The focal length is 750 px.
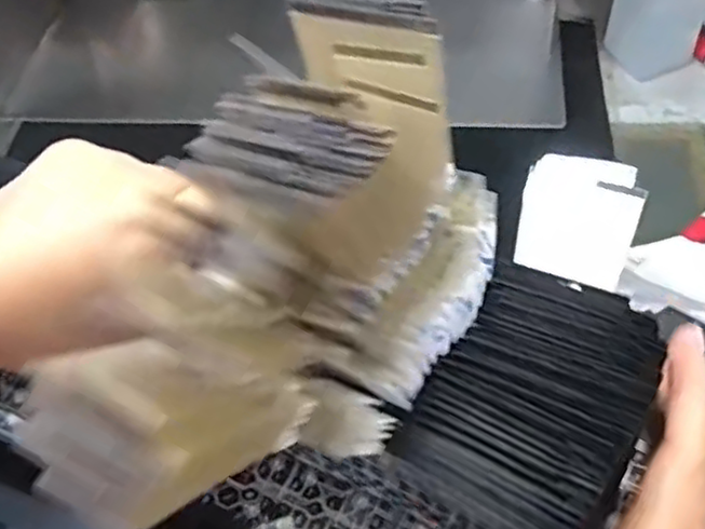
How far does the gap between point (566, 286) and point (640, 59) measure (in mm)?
400

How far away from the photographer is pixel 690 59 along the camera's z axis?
606 millimetres

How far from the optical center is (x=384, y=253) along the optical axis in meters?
0.224

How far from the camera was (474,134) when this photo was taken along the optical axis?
0.580 meters

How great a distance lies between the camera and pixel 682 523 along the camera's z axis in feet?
0.802

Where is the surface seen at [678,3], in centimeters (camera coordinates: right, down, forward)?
(24.7, -19.8, 56.3)

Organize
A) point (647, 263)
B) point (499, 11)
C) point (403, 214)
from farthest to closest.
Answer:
point (499, 11), point (647, 263), point (403, 214)

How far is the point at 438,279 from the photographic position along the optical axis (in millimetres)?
238

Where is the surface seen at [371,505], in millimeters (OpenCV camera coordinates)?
(10, 118, 365)

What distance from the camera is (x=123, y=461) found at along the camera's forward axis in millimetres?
163

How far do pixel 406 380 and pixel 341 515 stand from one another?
0.148 metres

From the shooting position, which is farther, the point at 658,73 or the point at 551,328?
the point at 658,73

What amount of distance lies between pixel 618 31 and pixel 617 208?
0.275 metres

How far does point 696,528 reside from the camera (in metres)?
0.248

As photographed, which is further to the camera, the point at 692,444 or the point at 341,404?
the point at 692,444

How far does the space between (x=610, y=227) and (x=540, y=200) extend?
0.142 feet

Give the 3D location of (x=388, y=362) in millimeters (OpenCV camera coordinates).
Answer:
(11, 31, 239)

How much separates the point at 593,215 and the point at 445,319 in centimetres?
18.6

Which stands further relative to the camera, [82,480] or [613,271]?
[613,271]

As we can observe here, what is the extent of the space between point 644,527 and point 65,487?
0.594 feet

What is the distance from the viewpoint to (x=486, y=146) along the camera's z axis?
1.906 feet

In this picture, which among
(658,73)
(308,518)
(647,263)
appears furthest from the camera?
(658,73)

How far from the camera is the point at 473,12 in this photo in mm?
706
